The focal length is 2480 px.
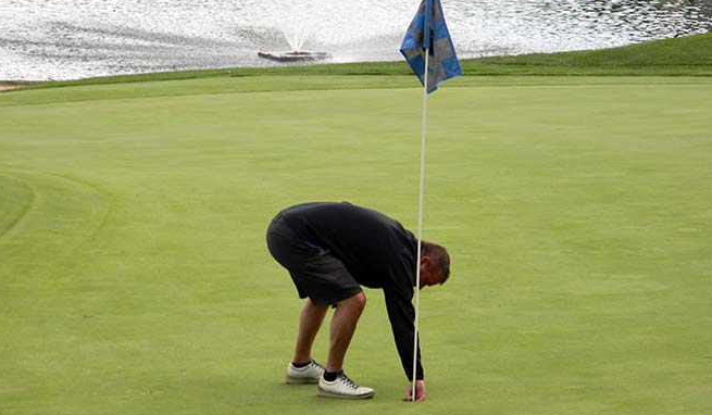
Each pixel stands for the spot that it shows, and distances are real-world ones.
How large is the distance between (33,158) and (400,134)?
4576 mm

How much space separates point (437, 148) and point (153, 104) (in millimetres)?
9441

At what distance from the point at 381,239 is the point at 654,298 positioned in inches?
159

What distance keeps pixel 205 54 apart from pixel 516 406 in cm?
5513

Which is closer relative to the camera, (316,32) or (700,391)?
(700,391)

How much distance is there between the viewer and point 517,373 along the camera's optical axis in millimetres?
12765

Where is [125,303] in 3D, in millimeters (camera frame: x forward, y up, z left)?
(15368, -595, 1426)

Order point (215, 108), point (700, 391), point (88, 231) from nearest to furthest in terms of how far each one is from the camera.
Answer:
point (700, 391)
point (88, 231)
point (215, 108)

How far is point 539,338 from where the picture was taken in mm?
14023

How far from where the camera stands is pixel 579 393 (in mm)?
12179

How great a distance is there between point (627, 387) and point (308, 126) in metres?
17.9

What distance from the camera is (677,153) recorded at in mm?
26076

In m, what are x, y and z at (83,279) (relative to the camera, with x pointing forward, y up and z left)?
(16.63, -0.48, 1.83)

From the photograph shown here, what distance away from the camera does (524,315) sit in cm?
1485

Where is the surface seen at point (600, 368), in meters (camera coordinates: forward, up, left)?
(12.94, -0.84, -1.27)

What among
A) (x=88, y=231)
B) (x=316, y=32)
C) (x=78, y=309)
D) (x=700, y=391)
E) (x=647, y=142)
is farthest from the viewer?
(x=316, y=32)

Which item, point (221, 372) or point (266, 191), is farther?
point (266, 191)

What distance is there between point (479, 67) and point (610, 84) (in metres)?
6.09

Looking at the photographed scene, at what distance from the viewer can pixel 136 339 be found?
14.1 m

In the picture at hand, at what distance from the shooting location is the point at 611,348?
13687 millimetres

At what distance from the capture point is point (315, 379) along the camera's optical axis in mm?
12797

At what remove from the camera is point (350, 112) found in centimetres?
3222

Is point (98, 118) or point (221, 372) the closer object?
point (221, 372)
